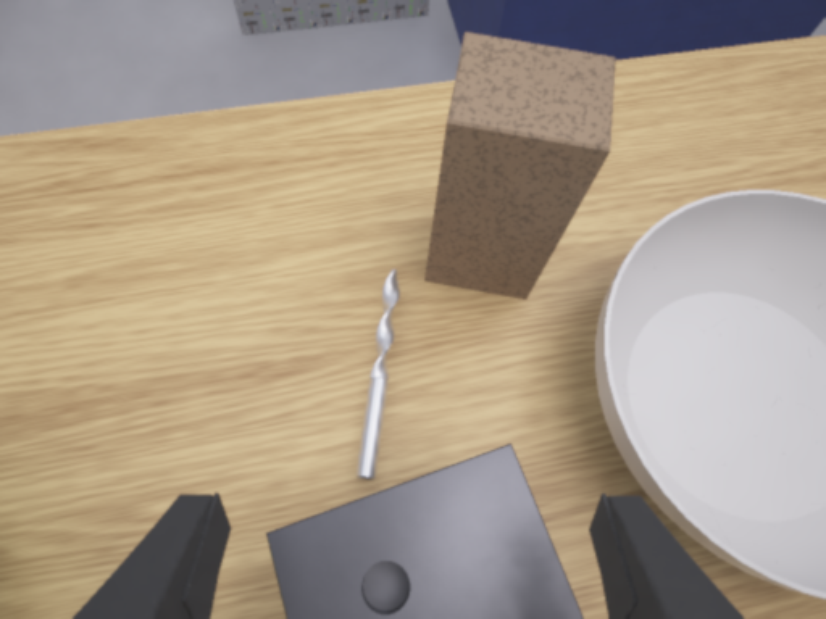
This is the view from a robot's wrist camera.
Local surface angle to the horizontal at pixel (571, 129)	0 degrees
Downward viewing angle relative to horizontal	67 degrees
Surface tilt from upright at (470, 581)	90 degrees
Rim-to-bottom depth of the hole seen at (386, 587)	0.010 m
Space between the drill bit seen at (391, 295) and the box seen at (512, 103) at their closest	0.012 m
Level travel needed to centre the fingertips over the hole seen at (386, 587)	0.017 m
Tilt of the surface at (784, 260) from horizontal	53 degrees
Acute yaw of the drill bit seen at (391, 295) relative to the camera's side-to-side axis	84 degrees
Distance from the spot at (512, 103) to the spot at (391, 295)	0.107 m
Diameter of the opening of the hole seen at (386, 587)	0.012 m
